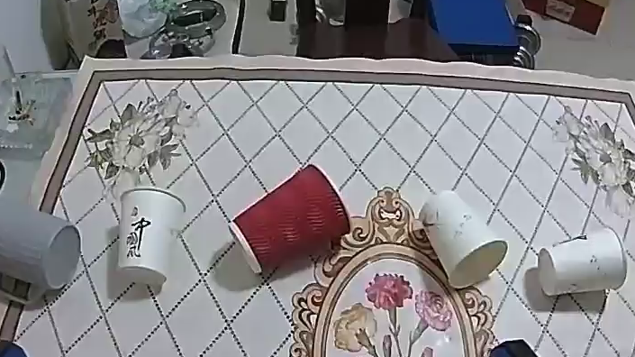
Input: On a slide of this picture viewed from its reverse side, which way from the plain white cup at (462, 239) is the red ribbed paper cup at (302, 218), left or right?
Output: right
Input: If things can only be pushed leftward in the camera's view, which of the plain white cup at (462, 239) or the red ribbed paper cup at (302, 218) should be pushed to widen the gap between them?
Output: the red ribbed paper cup
